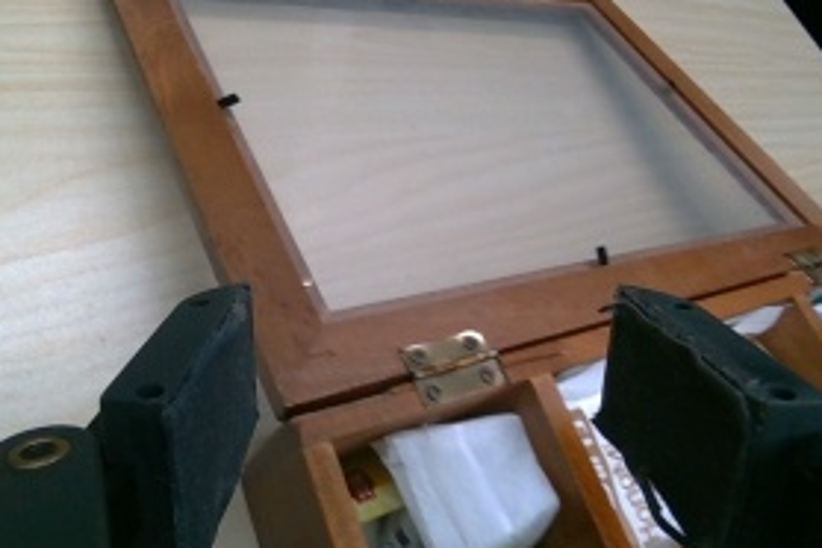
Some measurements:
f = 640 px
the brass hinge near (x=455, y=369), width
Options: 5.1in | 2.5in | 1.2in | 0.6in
0.6in
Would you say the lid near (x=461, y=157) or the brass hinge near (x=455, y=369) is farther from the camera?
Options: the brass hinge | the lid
the lid
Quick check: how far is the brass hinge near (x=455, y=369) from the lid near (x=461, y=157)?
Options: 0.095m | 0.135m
0.135m
